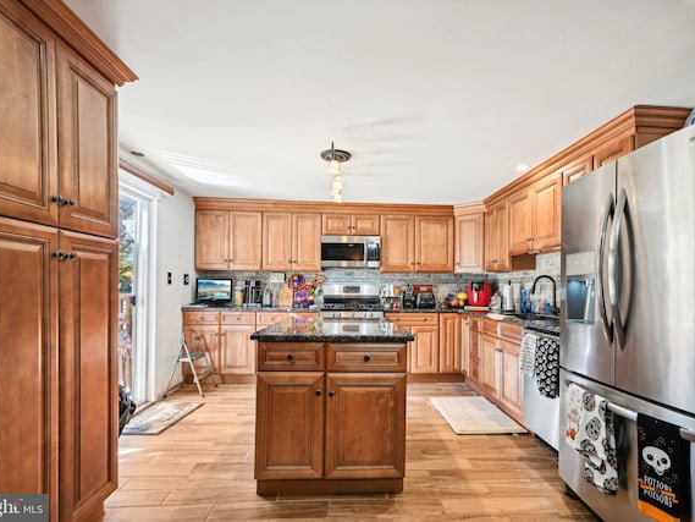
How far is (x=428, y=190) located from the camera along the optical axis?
3959 mm

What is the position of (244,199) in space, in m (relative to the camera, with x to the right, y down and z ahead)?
(-1.32, -0.79, 4.58)

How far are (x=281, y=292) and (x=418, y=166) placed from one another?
2.66m

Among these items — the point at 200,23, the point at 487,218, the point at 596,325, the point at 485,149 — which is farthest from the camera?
the point at 487,218

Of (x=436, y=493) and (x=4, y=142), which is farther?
(x=436, y=493)

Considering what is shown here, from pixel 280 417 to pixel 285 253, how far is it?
286 centimetres

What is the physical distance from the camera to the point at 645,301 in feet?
4.84

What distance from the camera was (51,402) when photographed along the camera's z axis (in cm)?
141

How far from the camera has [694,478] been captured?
4.21 ft

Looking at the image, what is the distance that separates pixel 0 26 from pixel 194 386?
3.75 metres

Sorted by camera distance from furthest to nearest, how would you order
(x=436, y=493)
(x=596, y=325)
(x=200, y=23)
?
1. (x=436, y=493)
2. (x=596, y=325)
3. (x=200, y=23)

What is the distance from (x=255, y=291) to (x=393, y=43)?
3842mm

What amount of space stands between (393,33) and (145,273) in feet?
10.5

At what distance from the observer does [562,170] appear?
9.19ft

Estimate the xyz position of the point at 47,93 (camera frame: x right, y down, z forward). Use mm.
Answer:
(-1164, -650, 1389)

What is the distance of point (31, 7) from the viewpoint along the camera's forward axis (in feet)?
4.28

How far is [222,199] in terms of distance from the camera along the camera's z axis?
180 inches

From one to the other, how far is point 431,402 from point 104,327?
9.97ft

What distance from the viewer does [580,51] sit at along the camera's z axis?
5.04ft

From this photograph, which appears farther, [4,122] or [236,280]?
[236,280]

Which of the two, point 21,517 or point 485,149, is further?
point 485,149

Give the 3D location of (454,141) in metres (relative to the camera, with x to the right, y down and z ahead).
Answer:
(0.79, -0.87, 2.55)

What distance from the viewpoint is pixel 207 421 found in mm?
3141
